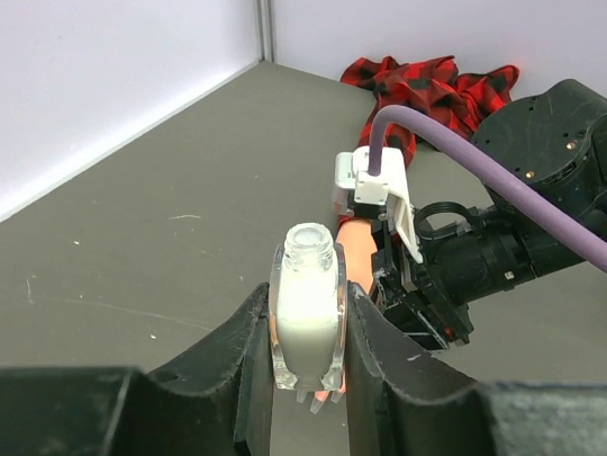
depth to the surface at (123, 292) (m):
0.494
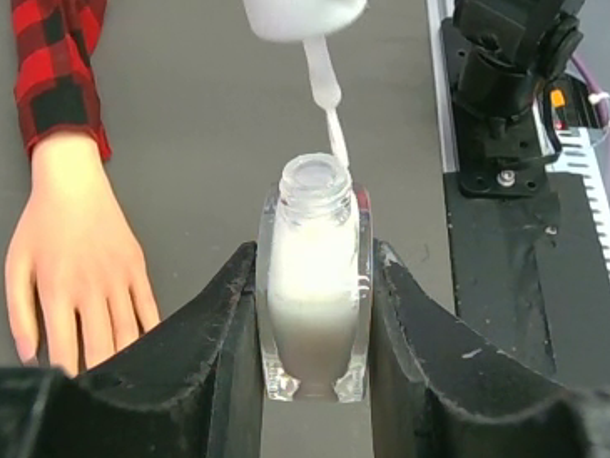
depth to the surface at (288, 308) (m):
0.112
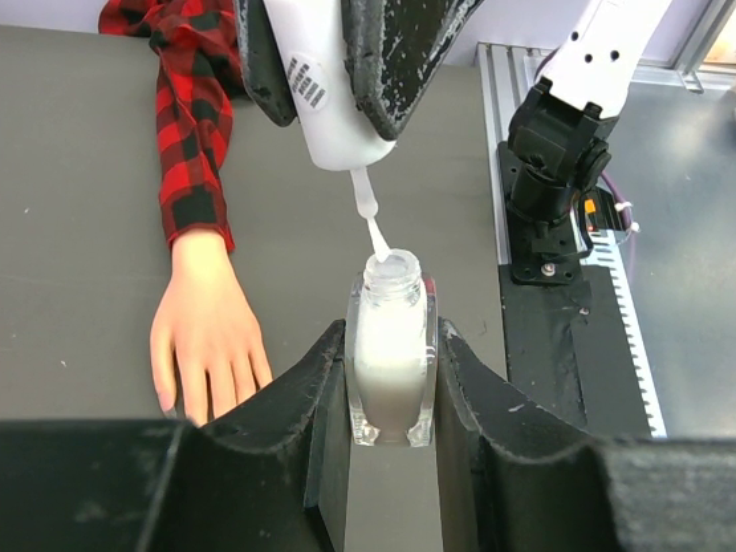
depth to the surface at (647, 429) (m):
0.415
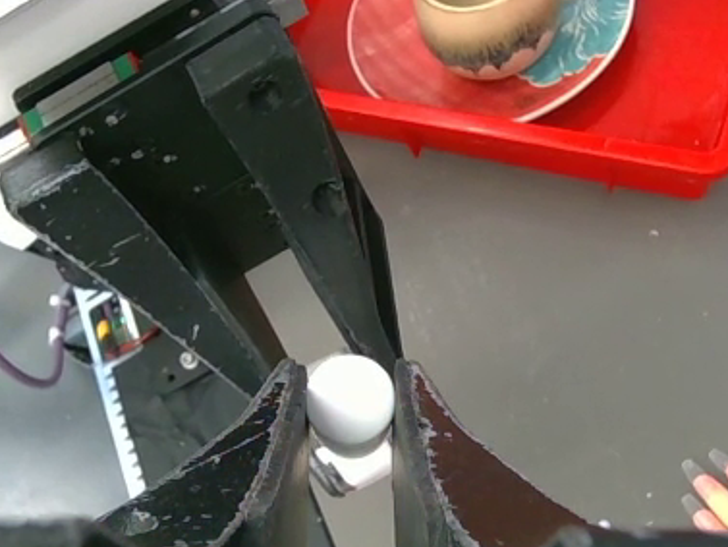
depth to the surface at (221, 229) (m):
0.215
